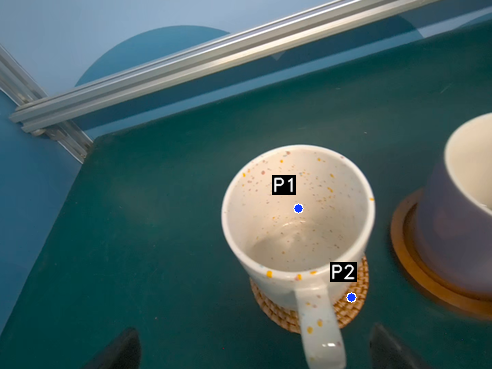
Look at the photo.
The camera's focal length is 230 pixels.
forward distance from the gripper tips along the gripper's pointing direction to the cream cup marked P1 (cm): 11.7
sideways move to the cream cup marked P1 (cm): right: 4.2
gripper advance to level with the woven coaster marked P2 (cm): 7.0
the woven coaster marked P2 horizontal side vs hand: right
